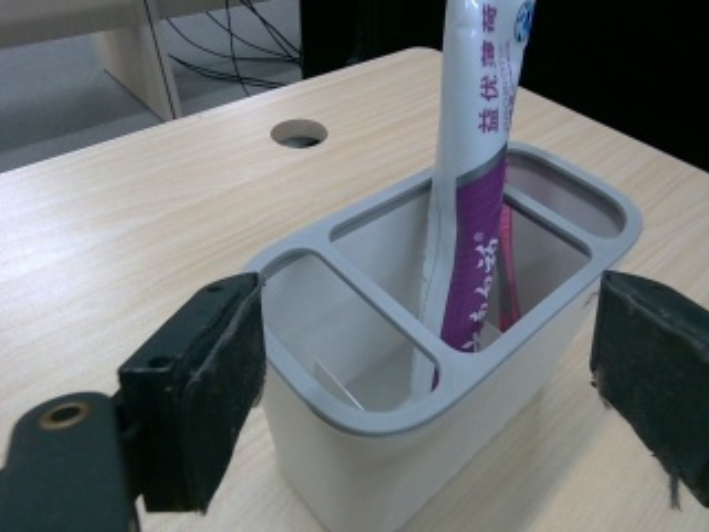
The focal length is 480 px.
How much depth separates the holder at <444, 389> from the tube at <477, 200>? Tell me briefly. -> Close to 4 centimetres.
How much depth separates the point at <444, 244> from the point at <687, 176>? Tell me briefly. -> Close to 22 centimetres.
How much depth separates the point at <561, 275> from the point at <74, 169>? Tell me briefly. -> Close to 19 centimetres.
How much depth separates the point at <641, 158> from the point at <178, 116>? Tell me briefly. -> Close to 120 centimetres.
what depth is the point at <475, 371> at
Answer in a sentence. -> It's about 13 centimetres away.
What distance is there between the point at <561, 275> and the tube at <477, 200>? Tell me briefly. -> Best guess: 5 centimetres.
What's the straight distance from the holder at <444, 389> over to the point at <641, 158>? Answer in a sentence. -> The distance is about 41 centimetres.
